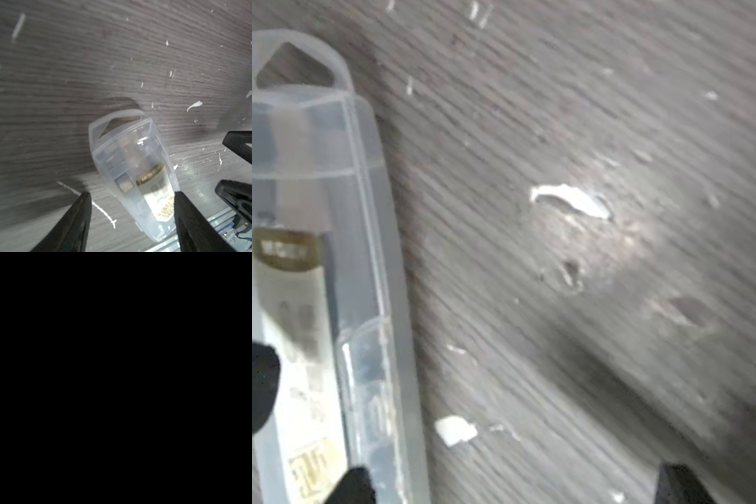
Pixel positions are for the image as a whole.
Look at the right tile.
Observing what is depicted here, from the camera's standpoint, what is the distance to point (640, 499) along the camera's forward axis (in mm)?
121

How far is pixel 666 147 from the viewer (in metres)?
0.097

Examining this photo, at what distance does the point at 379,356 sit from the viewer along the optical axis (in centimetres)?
13.4

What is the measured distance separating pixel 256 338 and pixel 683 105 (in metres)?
0.105

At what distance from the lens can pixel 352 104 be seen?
0.397 feet

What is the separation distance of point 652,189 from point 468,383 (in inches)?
2.40

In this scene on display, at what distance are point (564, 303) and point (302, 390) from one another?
0.204 feet

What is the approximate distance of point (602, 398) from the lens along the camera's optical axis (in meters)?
0.119

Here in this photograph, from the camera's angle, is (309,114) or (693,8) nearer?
(693,8)

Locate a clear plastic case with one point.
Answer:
(329, 318)

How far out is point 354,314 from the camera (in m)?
0.131

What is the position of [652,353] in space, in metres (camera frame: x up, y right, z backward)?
(-0.016, 0.026, -0.111)

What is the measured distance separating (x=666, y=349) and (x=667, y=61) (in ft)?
0.154

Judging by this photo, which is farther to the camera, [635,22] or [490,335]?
[490,335]

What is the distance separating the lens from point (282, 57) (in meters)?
0.142

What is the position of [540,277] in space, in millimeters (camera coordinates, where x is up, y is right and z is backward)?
(-4, 7, -119)

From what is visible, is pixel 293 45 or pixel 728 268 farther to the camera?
pixel 293 45

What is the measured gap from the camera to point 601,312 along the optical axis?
114 millimetres
